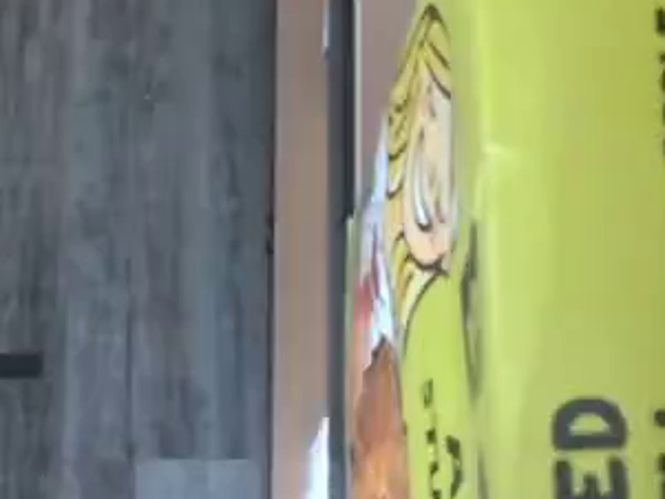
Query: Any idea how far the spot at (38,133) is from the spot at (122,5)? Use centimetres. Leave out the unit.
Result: 12.7
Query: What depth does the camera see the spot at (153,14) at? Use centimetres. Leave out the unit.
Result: 108.1
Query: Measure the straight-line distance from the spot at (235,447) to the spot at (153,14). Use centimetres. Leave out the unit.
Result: 35.6
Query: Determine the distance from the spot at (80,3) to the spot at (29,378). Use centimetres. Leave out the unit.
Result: 30.7
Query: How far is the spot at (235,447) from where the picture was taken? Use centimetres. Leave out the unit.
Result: 99.9
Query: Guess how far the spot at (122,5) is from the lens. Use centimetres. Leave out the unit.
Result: 108.0
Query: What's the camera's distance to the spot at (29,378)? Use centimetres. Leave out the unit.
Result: 99.9
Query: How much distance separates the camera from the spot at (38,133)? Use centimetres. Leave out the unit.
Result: 104.8
